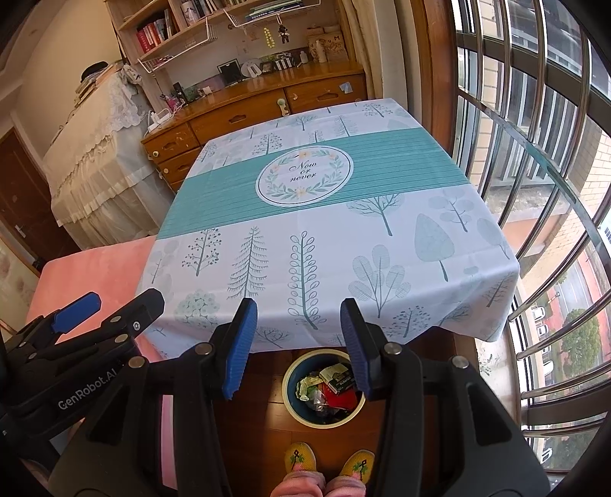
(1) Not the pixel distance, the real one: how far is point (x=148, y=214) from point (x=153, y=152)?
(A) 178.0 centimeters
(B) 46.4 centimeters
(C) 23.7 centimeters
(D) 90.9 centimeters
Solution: B
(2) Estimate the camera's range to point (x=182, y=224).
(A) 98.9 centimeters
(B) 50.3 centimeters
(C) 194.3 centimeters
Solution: B
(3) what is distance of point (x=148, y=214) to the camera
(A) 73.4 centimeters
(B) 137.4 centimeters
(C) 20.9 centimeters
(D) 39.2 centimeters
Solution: B
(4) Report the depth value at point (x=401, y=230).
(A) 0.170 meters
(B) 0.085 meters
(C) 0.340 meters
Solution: C
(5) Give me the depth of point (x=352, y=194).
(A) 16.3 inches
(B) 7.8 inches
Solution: A
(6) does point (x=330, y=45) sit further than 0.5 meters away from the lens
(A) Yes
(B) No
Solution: A
